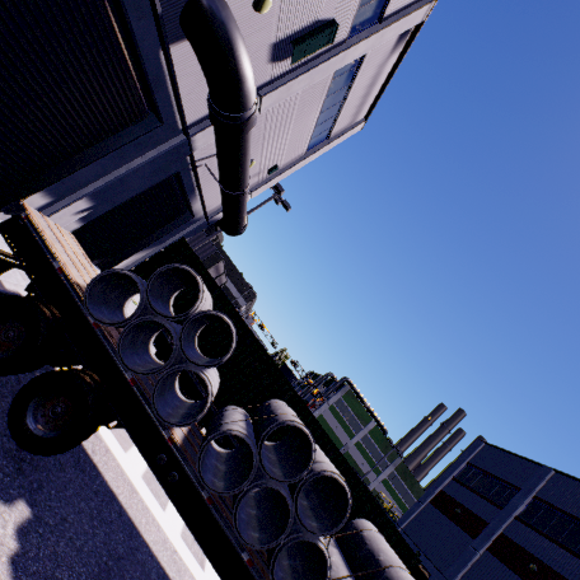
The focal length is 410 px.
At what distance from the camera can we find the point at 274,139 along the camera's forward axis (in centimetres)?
1582

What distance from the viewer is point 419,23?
14182mm

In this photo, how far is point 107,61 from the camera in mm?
7761

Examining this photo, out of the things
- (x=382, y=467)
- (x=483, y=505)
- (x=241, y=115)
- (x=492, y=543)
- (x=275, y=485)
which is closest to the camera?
(x=275, y=485)

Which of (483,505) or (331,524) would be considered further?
(483,505)

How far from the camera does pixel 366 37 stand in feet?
40.8

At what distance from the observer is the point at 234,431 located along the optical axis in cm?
620

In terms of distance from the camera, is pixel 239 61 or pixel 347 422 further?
pixel 347 422

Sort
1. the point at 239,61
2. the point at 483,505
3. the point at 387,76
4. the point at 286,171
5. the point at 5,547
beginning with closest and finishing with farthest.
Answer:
the point at 5,547
the point at 239,61
the point at 387,76
the point at 286,171
the point at 483,505

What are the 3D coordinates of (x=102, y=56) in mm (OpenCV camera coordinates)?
(-3609, -4520, 7578)

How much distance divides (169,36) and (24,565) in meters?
8.45

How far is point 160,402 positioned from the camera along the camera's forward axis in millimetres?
6423

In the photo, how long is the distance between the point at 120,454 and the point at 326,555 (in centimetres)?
458

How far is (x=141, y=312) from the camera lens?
6.33 m

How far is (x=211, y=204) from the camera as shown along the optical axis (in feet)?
59.4

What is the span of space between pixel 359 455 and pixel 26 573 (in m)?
79.0

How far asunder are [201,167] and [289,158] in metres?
6.35

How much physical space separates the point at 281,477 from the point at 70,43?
315 inches

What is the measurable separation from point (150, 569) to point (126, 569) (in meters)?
0.74

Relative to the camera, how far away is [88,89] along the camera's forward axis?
8132 millimetres

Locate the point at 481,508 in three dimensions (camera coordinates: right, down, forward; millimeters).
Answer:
(13695, 15327, 30160)

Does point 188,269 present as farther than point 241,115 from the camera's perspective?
No

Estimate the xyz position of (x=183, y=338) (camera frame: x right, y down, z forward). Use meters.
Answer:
(-1.60, 0.71, 6.38)
